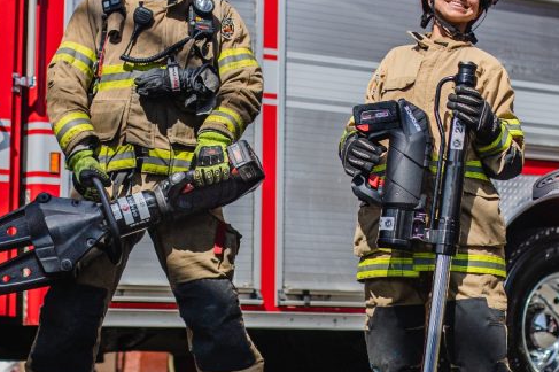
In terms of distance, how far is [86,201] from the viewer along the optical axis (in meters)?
5.27

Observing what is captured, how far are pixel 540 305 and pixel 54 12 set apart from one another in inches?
124

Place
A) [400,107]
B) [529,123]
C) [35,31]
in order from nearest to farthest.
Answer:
[400,107], [35,31], [529,123]

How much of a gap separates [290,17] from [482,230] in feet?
8.59

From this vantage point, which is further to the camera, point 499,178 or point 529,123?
point 529,123

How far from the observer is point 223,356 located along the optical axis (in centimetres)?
526

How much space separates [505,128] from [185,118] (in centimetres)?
112

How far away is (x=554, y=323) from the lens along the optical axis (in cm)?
831

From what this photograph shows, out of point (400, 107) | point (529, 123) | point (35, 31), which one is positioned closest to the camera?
point (400, 107)

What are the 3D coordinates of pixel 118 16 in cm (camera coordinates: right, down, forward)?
(-57, -60, 540)

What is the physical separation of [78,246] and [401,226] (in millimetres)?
1087

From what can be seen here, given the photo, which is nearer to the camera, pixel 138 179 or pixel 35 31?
pixel 138 179

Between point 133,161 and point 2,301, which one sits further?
point 2,301

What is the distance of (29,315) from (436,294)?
2.43m

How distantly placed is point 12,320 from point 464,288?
8.38 feet

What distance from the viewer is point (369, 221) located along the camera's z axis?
17.4 feet

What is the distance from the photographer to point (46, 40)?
6749mm

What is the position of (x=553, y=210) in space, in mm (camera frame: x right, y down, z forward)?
(1511, 136, 8392)

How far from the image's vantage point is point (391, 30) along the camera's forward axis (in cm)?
789

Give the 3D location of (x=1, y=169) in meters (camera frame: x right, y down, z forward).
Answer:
(-1.22, -0.07, 6.70)

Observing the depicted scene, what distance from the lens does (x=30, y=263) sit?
5.23m

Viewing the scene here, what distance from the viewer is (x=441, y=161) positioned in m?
5.16

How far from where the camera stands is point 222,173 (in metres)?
5.15
